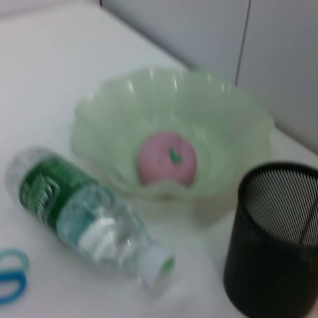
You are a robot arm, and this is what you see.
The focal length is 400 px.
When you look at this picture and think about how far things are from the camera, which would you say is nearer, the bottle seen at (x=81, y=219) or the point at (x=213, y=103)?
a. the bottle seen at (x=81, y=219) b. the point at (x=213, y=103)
a
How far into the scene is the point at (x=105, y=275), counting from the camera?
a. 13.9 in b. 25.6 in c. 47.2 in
a
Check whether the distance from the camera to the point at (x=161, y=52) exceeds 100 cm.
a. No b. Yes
a
